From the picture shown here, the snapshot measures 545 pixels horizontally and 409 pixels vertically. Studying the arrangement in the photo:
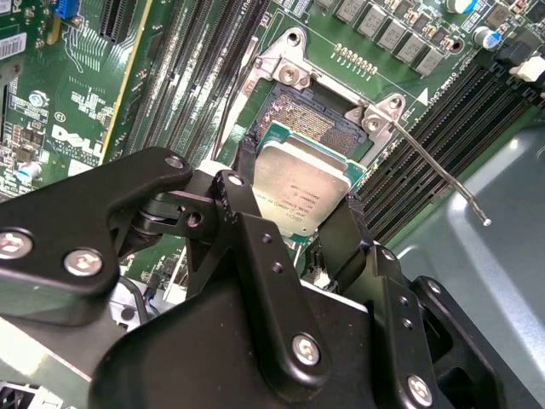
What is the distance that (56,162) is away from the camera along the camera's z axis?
18.2 cm

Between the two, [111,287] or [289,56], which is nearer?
[111,287]

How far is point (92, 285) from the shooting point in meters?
0.058

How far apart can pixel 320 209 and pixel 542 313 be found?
0.094 metres

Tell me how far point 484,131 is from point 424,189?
4.0 centimetres

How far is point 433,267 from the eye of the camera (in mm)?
182

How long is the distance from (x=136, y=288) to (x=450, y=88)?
0.215 metres

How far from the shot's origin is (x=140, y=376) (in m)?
0.051

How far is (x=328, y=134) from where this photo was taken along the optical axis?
0.165m

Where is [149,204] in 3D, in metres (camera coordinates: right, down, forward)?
(-0.036, 0.001, 0.099)

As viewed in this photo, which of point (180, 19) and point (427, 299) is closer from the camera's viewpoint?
point (427, 299)

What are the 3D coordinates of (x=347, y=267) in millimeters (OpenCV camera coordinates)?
(29, 25, 130)

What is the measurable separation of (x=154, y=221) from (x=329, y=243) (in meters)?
0.076

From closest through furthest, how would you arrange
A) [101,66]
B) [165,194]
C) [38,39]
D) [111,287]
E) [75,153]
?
1. [111,287]
2. [165,194]
3. [38,39]
4. [101,66]
5. [75,153]

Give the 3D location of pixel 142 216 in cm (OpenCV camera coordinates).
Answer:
(-3.8, 0.4, 9.9)

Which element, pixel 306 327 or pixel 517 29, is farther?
pixel 517 29

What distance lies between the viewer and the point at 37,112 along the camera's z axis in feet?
0.541

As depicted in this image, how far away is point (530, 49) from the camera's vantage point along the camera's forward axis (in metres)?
0.128

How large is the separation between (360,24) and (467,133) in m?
0.077

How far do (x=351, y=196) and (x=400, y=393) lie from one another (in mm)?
95

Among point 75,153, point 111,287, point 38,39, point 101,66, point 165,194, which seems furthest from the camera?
point 75,153

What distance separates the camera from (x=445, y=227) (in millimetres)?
185

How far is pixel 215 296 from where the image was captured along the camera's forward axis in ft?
0.239
